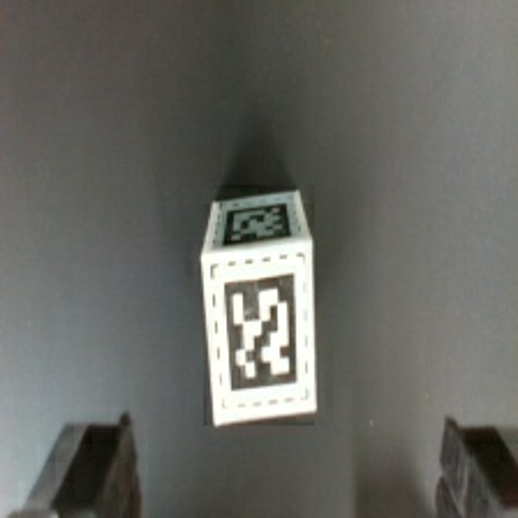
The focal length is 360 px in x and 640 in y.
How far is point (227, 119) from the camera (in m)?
0.121
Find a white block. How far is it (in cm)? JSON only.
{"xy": [257, 250], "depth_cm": 9.8}
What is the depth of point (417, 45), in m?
0.118
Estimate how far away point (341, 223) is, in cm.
12.9
